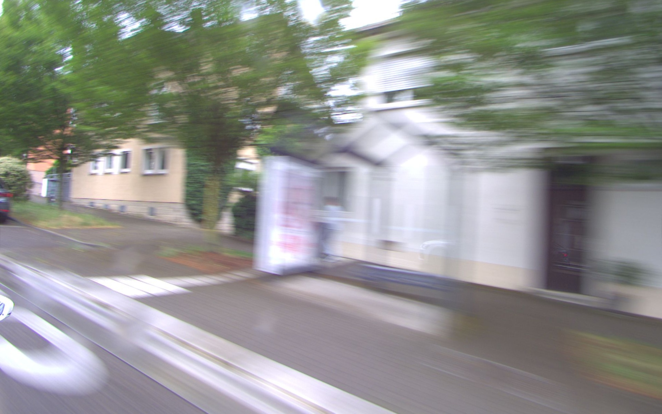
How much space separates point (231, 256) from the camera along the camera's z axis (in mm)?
7831

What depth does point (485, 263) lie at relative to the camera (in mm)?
7992

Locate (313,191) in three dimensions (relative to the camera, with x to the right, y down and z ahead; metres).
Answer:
(-0.39, -0.49, 6.99)

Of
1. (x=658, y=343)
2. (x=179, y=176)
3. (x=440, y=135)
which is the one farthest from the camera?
(x=179, y=176)

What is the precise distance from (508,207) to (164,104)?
7.64 m

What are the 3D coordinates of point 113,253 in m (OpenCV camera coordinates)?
(-4.75, 0.79, 7.38)

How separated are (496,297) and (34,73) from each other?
44.7 feet

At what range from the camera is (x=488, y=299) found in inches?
264

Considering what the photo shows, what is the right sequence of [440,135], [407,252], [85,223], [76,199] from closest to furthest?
[440,135]
[407,252]
[85,223]
[76,199]

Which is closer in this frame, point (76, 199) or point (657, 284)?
point (657, 284)

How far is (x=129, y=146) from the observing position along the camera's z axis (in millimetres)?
16399

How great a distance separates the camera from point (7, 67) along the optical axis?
9.69 meters

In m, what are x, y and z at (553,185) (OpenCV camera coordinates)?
(4.77, -0.65, 7.36)

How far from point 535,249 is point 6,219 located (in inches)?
574

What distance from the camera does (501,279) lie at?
307 inches

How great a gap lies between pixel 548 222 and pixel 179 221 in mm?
12796

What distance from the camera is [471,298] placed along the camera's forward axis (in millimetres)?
6693

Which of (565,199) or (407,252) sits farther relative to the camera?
(407,252)

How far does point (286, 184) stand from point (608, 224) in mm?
6492

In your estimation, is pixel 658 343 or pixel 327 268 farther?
pixel 327 268

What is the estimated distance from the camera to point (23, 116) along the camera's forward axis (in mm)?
10204

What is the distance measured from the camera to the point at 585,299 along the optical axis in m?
6.87

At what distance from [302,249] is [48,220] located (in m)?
9.49
